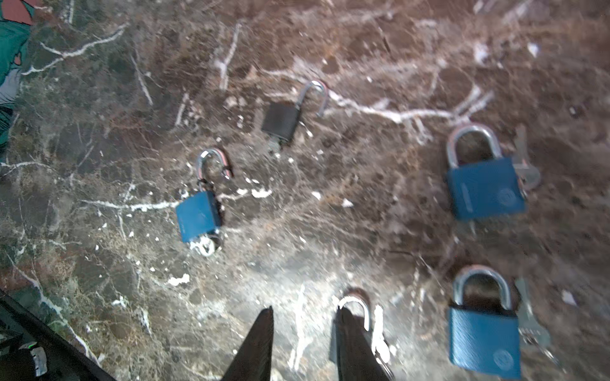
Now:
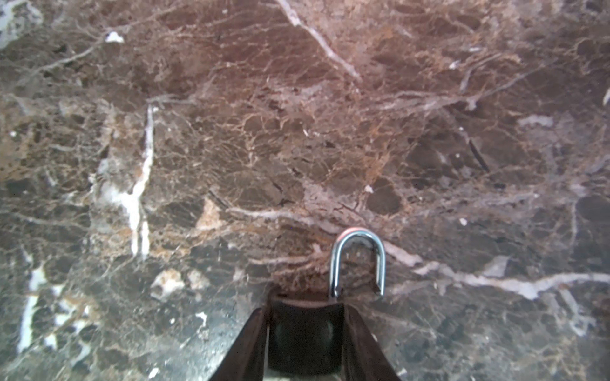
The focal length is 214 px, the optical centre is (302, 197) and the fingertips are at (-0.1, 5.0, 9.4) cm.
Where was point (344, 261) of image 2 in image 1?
[305, 96]
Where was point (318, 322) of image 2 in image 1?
[286, 113]
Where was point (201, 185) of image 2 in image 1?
[251, 59]
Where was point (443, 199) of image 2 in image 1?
[361, 67]
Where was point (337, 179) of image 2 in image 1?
[310, 56]
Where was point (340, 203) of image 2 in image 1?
[309, 69]
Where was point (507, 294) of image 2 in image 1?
[384, 118]
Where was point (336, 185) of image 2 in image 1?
[309, 59]
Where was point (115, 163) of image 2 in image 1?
[220, 50]
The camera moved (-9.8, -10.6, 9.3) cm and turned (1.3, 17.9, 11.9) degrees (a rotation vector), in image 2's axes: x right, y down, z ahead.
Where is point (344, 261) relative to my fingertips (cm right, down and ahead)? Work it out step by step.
Same point in image 1: (305, 96)
Lens distortion: small, but non-square pixels can throw off triangulation
Depth by eye ≈ 10.2 cm
Right of the camera ≈ 2.0 cm
Down from the camera ≈ 2.8 cm
From the fingertips = (right, down, depth) - fingertips = (2.0, 2.8, 10.2) - (-0.1, 5.0, 9.4) = (2.1, -2.2, 0.8) cm
Is that point where the fingertips would close? no
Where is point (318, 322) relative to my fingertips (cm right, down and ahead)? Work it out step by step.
Same point in image 1: (286, 113)
Lens distortion: small, but non-square pixels can throw off triangulation
Depth by eye ≈ 8.6 cm
Right of the camera ≈ 0.7 cm
Down from the camera ≈ 4.7 cm
From the fingertips = (right, down, depth) - fingertips = (0.7, 4.7, 8.6) - (-0.1, 5.0, 9.4) = (0.8, -0.3, -0.8) cm
Is that point where the fingertips would close? yes
